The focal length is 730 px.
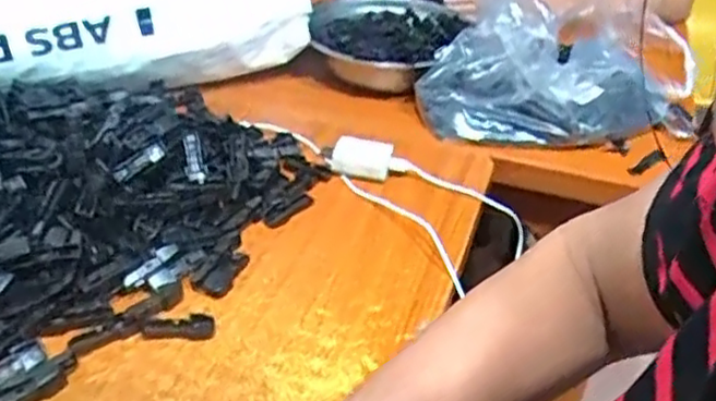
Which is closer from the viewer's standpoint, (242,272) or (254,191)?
(242,272)

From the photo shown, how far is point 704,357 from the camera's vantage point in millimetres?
237

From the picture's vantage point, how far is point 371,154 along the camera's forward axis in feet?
2.279

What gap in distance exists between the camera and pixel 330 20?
3.055ft

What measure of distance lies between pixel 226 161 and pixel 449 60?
286 mm

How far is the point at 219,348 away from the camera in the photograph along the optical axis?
0.521m

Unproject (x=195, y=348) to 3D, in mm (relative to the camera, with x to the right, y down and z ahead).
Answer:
(-117, 107, 524)

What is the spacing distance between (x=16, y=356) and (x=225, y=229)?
0.191 meters

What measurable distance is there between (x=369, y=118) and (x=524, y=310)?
45.3 centimetres

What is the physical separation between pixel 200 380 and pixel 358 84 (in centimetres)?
46.5

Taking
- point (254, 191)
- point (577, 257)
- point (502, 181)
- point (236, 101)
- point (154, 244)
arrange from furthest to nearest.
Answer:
point (236, 101)
point (502, 181)
point (254, 191)
point (154, 244)
point (577, 257)

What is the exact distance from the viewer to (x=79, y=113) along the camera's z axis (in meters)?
0.628

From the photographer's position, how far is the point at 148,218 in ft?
1.914

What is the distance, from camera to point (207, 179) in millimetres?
633

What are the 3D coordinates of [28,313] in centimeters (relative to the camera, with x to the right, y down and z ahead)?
(-23.5, 8.1, 52.0)

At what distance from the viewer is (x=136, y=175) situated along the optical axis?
24.13 inches

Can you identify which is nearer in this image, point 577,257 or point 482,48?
point 577,257

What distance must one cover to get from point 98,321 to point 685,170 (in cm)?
40.8

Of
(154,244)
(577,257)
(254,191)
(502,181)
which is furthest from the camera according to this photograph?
(502,181)

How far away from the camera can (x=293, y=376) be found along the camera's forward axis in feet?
1.652

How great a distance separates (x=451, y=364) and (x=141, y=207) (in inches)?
12.52

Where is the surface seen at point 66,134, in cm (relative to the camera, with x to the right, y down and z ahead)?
(-24.6, -5.6, 61.2)

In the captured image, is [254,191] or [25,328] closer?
[25,328]
